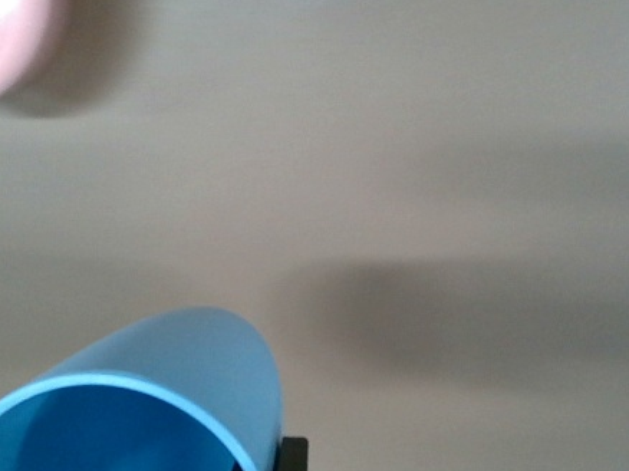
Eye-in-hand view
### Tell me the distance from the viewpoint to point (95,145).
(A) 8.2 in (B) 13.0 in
(B)

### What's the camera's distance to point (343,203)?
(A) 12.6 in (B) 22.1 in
(A)

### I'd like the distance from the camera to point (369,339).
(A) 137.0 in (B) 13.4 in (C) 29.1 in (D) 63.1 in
(B)

